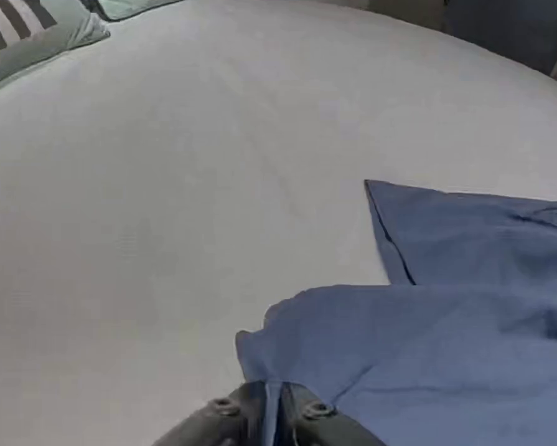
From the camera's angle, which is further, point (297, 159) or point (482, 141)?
point (482, 141)

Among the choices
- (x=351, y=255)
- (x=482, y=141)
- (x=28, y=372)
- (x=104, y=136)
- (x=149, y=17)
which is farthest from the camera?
(x=149, y=17)

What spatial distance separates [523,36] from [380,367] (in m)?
3.12

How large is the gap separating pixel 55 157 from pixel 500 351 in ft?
1.17

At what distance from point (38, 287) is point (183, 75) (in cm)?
32.1

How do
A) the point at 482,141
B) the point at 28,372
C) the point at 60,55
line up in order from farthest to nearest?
the point at 60,55 → the point at 482,141 → the point at 28,372

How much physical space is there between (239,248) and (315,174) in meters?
0.10

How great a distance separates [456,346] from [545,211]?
0.689 feet

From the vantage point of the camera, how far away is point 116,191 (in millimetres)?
241

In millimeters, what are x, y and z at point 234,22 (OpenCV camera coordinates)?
(-90, -418, 660)

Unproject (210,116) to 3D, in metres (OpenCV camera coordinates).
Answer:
(-0.067, -0.105, 0.334)

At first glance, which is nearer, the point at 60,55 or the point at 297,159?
the point at 297,159

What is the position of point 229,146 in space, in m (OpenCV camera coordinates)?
(-0.042, -0.066, 0.299)

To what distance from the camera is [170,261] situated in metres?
0.20

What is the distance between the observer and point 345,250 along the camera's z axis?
22.7 cm

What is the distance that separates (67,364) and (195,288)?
81mm

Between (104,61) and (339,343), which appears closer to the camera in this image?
(339,343)

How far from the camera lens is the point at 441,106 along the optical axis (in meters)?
0.45

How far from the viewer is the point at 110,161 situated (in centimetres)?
26.7

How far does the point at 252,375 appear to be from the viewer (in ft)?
0.51

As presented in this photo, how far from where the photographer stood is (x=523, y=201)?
290 mm

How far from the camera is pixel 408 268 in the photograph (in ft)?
0.69

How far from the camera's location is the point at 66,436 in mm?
124
